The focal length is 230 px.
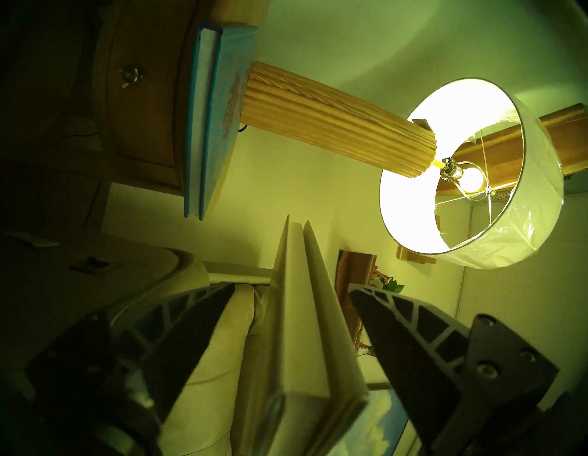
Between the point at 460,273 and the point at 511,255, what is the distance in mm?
1523

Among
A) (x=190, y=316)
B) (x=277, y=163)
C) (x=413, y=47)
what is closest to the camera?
(x=190, y=316)

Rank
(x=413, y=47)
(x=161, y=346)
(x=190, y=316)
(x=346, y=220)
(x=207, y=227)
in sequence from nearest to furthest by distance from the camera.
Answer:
(x=161, y=346) → (x=190, y=316) → (x=413, y=47) → (x=207, y=227) → (x=346, y=220)

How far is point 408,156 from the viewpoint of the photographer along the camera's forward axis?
45.5 cm

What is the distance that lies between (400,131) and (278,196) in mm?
881

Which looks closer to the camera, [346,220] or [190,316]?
[190,316]

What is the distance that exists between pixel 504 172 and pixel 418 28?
0.670m

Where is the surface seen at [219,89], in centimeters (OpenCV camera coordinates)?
(-5.3, -10.0, 15.2)

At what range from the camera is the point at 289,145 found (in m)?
1.296

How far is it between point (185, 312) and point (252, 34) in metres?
0.285

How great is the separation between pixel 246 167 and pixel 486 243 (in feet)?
3.620

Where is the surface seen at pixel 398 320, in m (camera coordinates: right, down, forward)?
(0.040, 0.036, 0.081)

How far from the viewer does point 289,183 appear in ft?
4.214

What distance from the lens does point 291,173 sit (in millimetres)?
1290

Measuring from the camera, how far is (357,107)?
16.16 inches

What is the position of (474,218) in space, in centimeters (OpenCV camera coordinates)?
(148.7, -6.7, 165.4)

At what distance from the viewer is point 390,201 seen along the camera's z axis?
28.36 inches

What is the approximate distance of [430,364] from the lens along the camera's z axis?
0.061 metres

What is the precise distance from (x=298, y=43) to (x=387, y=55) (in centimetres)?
27.6

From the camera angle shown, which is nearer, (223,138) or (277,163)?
(223,138)

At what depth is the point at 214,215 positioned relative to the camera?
1155 mm

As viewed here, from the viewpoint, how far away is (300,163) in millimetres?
1309

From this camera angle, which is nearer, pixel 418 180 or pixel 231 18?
pixel 231 18
